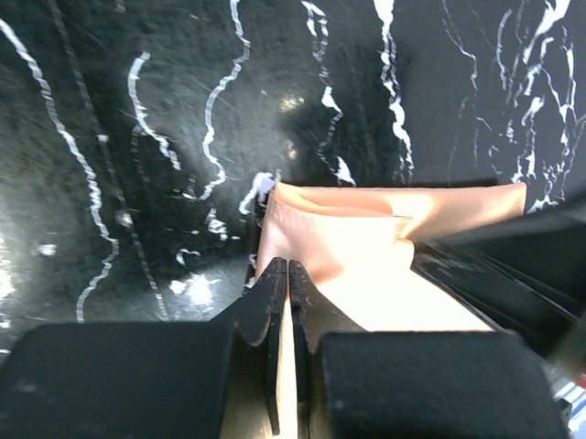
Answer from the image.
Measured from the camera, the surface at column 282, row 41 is 13.9 cm away.
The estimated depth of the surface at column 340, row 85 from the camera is 15.6 cm.
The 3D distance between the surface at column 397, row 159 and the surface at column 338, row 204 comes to 4.6 cm.
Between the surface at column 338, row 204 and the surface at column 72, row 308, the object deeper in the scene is the surface at column 338, row 204.
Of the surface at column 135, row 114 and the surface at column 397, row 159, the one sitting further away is the surface at column 397, row 159.
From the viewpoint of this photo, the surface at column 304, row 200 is 15.6 cm away.
